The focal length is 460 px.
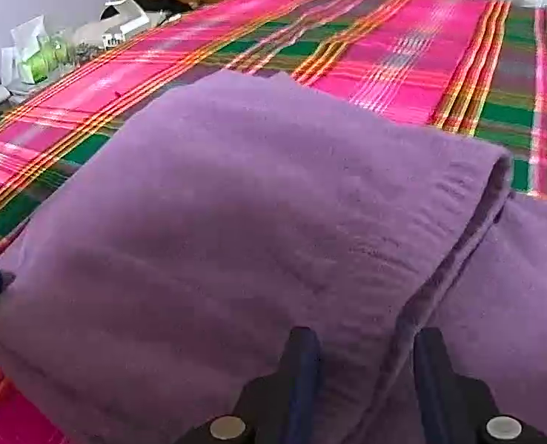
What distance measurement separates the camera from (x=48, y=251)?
19.5 cm

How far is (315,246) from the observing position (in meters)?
0.16

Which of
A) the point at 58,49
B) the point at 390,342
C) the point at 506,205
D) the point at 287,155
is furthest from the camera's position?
the point at 58,49

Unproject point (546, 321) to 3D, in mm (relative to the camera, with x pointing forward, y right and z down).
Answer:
(132, 91, 35)

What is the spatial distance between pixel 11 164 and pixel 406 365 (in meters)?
0.35

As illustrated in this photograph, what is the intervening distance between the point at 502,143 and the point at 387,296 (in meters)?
0.17

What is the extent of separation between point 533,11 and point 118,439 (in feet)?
2.12

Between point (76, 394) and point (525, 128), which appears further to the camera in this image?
point (525, 128)

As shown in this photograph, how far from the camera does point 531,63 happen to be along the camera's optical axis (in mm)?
350

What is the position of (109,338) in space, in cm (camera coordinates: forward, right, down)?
(15.7, -6.2, 4.2)

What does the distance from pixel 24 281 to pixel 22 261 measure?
0.081 feet

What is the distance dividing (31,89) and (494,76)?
98.5 cm

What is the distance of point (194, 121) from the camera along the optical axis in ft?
0.77

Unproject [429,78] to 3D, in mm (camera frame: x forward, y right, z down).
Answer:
(338, 122, -117)

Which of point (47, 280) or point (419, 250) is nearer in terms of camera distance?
point (419, 250)

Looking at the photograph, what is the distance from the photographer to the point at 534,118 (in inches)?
10.79

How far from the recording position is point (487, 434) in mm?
70

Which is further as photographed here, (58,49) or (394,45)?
(58,49)

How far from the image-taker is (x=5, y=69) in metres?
1.25

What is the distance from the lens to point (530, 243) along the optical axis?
15.9 cm

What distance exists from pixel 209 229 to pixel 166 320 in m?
0.04

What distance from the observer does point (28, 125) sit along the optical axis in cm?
39.9

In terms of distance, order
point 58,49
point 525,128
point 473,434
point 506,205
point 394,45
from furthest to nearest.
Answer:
point 58,49 → point 394,45 → point 525,128 → point 506,205 → point 473,434
